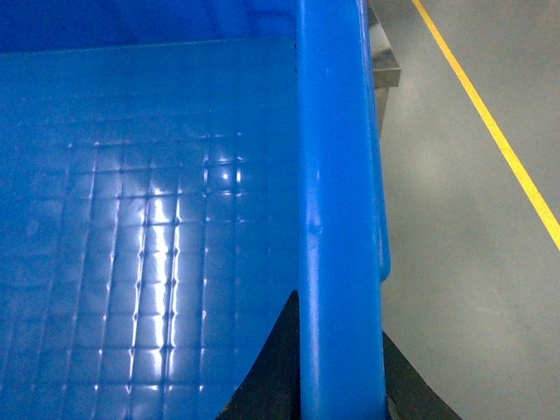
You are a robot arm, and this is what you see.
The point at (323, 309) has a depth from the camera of 6.7 cm.
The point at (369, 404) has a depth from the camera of 6.1 cm.
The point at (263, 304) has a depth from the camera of 22.4 cm.
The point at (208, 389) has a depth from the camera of 21.1 cm.
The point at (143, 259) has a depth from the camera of 24.1 cm.
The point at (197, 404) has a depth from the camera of 20.9 cm.
